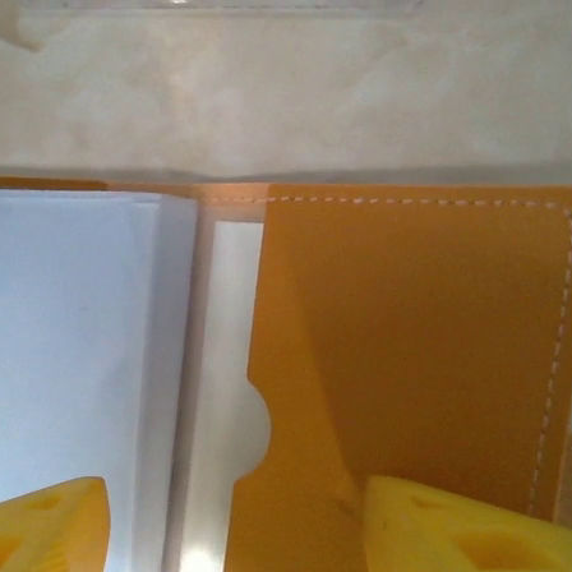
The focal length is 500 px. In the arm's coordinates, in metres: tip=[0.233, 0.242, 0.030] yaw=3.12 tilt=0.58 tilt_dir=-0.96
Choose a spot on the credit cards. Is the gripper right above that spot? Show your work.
Credit cards: pixel (224, 384)
Where the gripper would land: (256, 482)
Error right in the picture ≈ -0.010 m
Error up in the picture ≈ 0.019 m
Picture right, in the arm's axes = (cos(yaw), sin(yaw)) = (cos(3.12), sin(3.12)) = (-1.000, 0.022)
Picture up, in the arm's axes = (-sin(yaw), cos(yaw)) = (-0.022, -1.000)
Move = error right × picture right + error up × picture up = -0.010 × (-1.000, 0.022) + 0.019 × (-0.022, -1.000) = (0.010, -0.019) m
New position = tip + move = (0.233, 0.242) + (0.010, -0.019) = (0.243, 0.223) m
Distance to move = √(0.010² + (-0.019)²) = 0.021 m
Lined up (within 0.02 m)? 0.021 ≥ 0.02, so no
